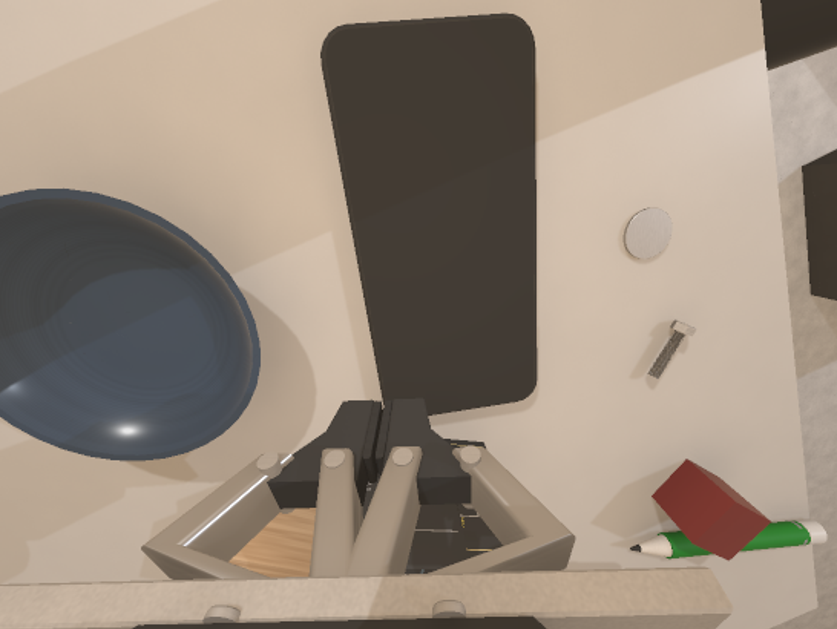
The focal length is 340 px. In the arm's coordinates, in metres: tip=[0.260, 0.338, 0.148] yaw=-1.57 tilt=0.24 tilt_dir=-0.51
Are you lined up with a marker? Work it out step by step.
Marker: pixel (765, 539)
Spot straight below the gripper: (388, 337)
Error right in the picture ~ 0.233 m
Error up in the picture ~ -0.161 m
Picture right, in the arm's axes = (cos(yaw), sin(yaw)) = (cos(-1.57), sin(-1.57)) = (0.001, -1.000)
Picture up, in the arm's axes = (-sin(yaw), cos(yaw)) = (1.000, 0.001)
Move = error right * picture right + error up * picture up = 0.233 * (0.001, -1.000) + (-0.161) * (1.000, 0.001) = (-0.161, -0.233) m
Goal = tip + move = (0.260, 0.338) + (-0.161, -0.233) = (0.099, 0.105) m
Length of the move = sqrt((-0.161)**2 + (-0.233)**2) = 0.283 m
Lined up (within 0.02 m)? 0.283 >= 0.02, so no
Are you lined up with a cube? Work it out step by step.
Cube: pixel (708, 510)
Spot straight below the gripper: (388, 337)
Error right in the picture ~ 0.166 m
Error up in the picture ~ -0.109 m
Picture right, in the arm's axes = (cos(yaw), sin(yaw)) = (cos(-1.57), sin(-1.57)) = (0.001, -1.000)
Picture up, in the arm's axes = (-sin(yaw), cos(yaw)) = (1.000, 0.001)
Move = error right * picture right + error up * picture up = 0.166 * (0.001, -1.000) + (-0.109) * (1.000, 0.001) = (-0.109, -0.166) m
Goal = tip + move = (0.260, 0.338) + (-0.109, -0.166) = (0.151, 0.172) m
Length of the move = sqrt((-0.109)**2 + (-0.166)**2) = 0.199 m
Lined up (within 0.02 m)? 0.199 >= 0.02, so no
